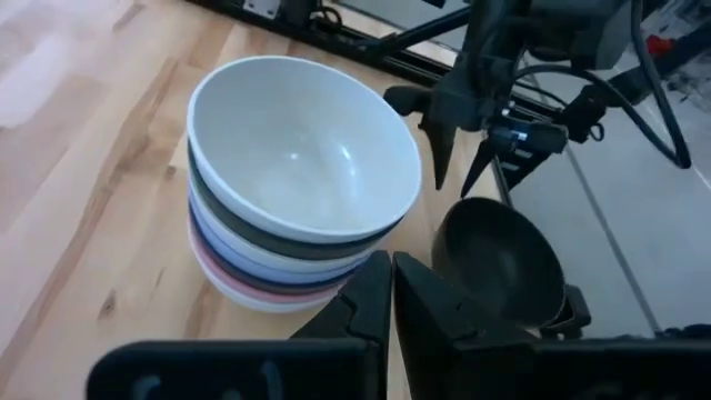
Q1. is the spot at x=647, y=190 behind the white bowl located at x=301, y=146 depth-wise
A1. Yes

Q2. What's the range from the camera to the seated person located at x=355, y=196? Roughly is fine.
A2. Not in view

Q3. What's the range from the camera to the spot at x=384, y=213? Roughly is fine.
A3. 25 centimetres

